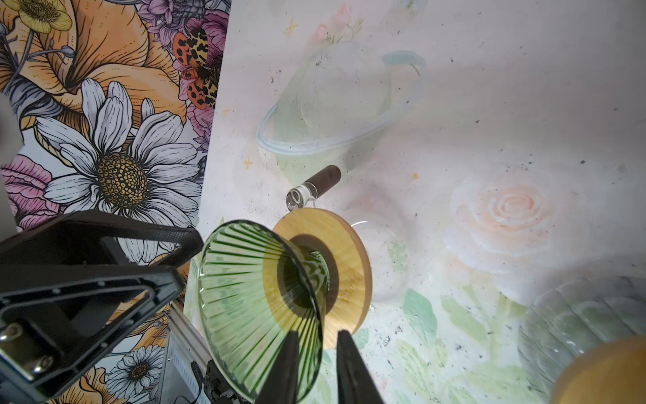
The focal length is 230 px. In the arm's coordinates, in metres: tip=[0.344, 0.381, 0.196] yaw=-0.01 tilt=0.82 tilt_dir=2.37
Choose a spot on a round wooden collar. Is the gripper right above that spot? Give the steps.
Round wooden collar: pixel (313, 228)
Going straight down, the gripper lands at: (420, 273)
Gap right in the picture ≈ -0.047 m
Gap up in the picture ≈ 0.045 m
Picture right, in the arm's axes = (cos(yaw), sin(yaw)) = (cos(-0.01), sin(-0.01)) = (1.000, -0.010)
Picture up, in the arm's axes = (-sin(yaw), cos(yaw)) = (0.010, 1.000)
Move = gap right · picture right + gap up · picture up = -0.047 · (1.000, -0.010) + 0.045 · (0.010, 1.000) = (-0.047, 0.045) m
New position = tip + move = (0.344, 0.381) + (-0.047, 0.045) = (0.297, 0.426) m
Distance to move = √((-0.047)² + 0.045²) = 0.065 m
Lined up (within 0.02 m)? 0.065 ≥ 0.02, so no
